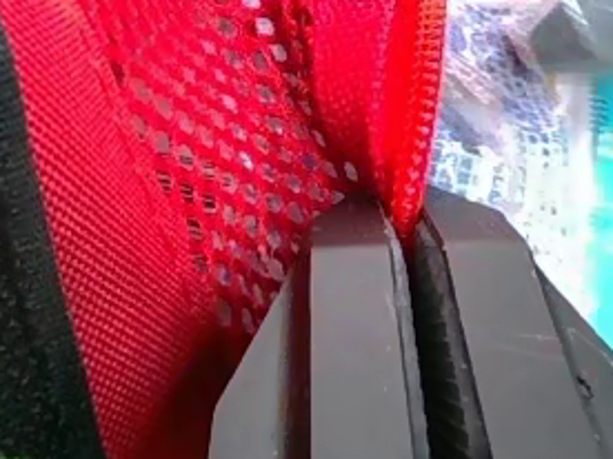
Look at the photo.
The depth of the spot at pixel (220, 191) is 99 mm.
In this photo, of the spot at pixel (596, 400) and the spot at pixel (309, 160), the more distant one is the spot at pixel (309, 160).
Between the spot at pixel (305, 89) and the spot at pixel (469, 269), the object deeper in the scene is the spot at pixel (305, 89).
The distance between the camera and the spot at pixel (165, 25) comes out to 101 mm.
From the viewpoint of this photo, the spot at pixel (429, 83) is 90 mm away.
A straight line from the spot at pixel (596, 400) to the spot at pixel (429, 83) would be 38 mm long.
